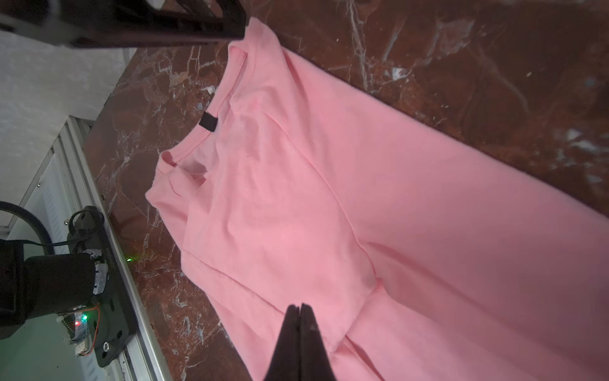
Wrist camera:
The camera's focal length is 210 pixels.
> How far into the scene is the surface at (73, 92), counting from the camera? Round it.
40 centimetres
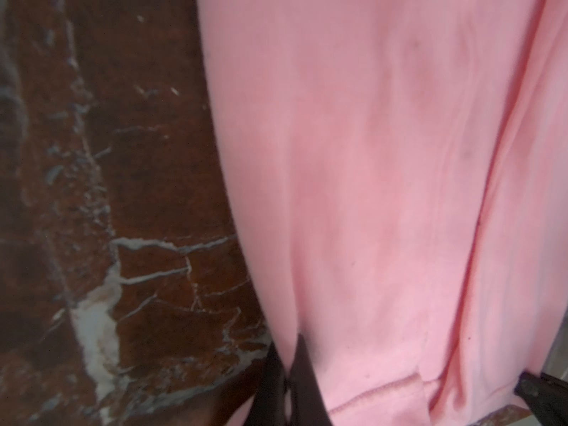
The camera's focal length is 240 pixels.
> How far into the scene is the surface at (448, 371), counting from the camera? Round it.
13 centimetres
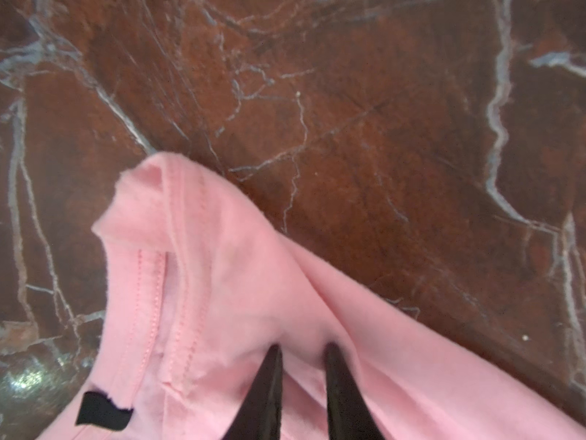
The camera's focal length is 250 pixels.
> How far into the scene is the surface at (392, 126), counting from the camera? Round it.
8 centimetres
